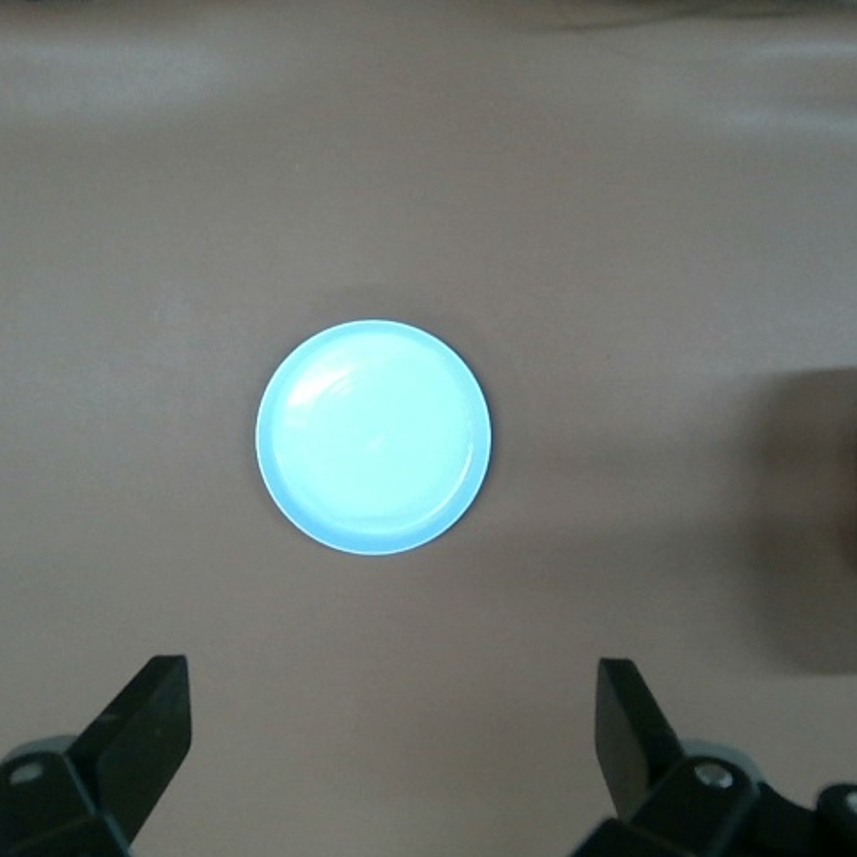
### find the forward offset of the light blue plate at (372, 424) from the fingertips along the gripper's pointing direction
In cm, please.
40.2

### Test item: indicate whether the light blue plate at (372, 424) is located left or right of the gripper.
left

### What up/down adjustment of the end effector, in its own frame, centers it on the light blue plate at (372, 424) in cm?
3.7 up

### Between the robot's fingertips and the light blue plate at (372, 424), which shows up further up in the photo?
the light blue plate at (372, 424)

